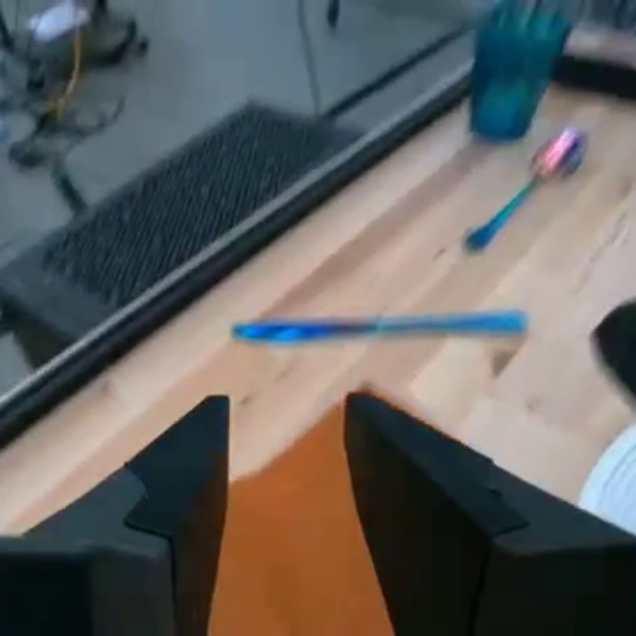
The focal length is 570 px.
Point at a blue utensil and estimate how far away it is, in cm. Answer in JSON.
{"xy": [488, 324], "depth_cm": 44.3}
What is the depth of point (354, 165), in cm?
59.1
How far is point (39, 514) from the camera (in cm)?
37.0
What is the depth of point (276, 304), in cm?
48.1
